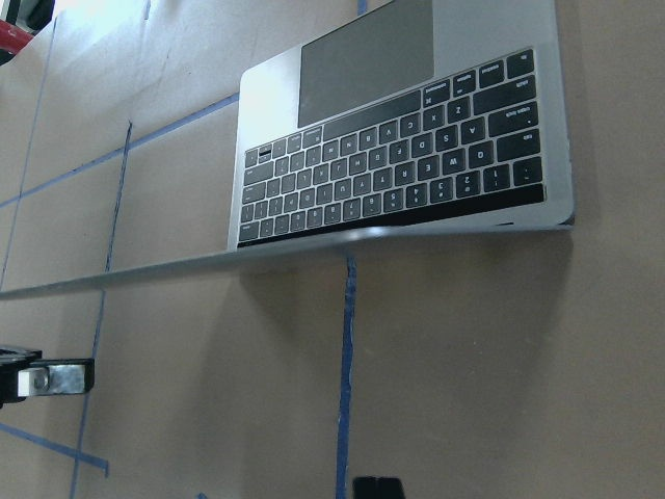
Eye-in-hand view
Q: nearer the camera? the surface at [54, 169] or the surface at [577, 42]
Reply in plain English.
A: For the surface at [54, 169] versus the surface at [577, 42], closer to the camera is the surface at [577, 42].
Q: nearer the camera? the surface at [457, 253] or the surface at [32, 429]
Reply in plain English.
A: For the surface at [457, 253] versus the surface at [32, 429], closer to the camera is the surface at [457, 253].
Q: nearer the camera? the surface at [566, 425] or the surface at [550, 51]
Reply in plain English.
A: For the surface at [566, 425] versus the surface at [550, 51], closer to the camera is the surface at [566, 425].
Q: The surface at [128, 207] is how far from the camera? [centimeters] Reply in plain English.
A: The range from the camera to the surface at [128, 207] is 62.0 cm.
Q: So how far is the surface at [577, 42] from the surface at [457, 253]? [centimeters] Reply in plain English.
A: Straight-line distance, the surface at [577, 42] to the surface at [457, 253]: 14.9 cm.
